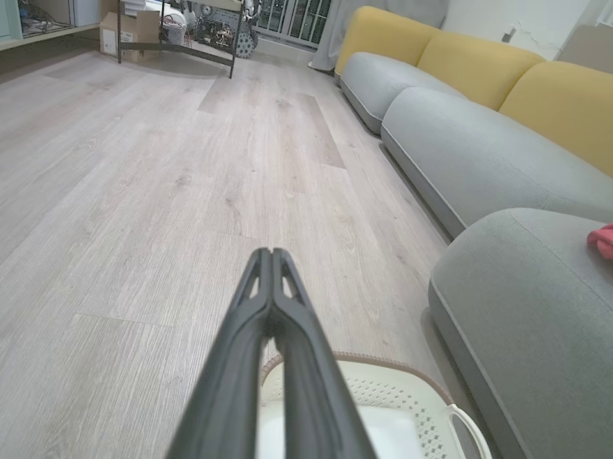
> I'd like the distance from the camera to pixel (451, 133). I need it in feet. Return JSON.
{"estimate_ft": 4.0}
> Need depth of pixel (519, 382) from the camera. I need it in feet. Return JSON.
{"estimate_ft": 1.7}
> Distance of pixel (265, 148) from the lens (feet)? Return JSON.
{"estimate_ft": 4.4}
